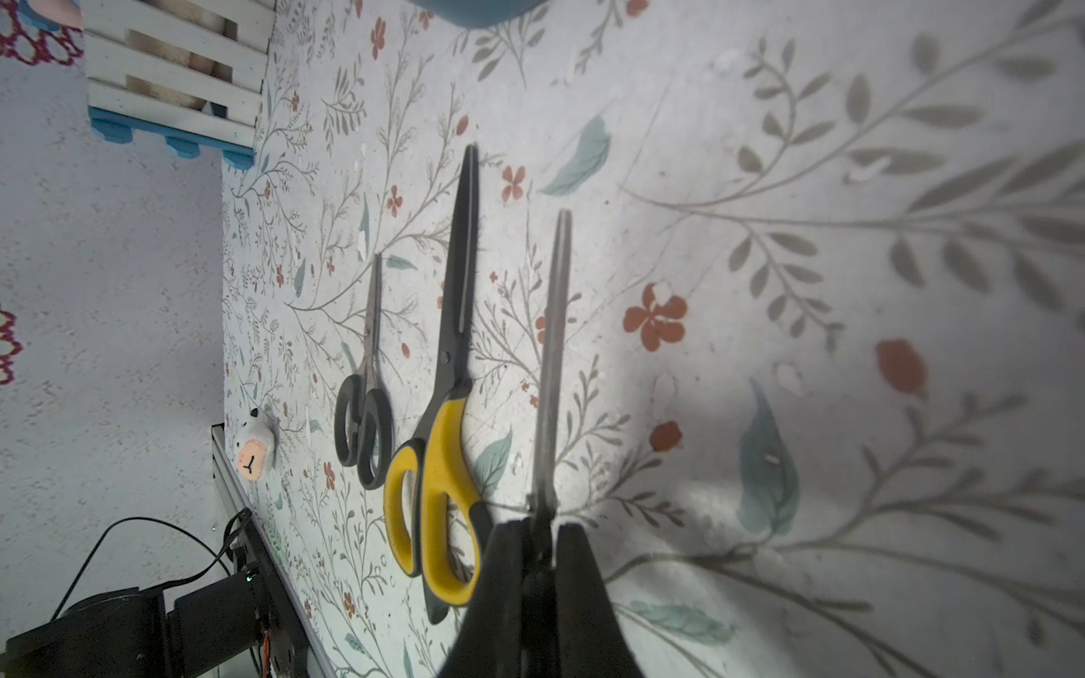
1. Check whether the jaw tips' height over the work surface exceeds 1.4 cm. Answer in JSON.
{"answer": true}
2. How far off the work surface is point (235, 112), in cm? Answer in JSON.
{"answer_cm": 1.6}
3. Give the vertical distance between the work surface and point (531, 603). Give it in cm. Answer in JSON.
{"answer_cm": 4.3}
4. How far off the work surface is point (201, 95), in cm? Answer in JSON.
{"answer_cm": 4.0}
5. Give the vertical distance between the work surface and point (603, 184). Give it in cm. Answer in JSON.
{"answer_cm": 0.0}
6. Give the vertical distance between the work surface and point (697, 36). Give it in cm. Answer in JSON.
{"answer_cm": 0.0}
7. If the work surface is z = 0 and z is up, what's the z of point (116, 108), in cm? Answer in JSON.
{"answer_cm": 8.7}
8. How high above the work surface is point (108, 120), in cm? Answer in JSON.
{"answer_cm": 9.2}
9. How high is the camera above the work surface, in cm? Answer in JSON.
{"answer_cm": 9.6}
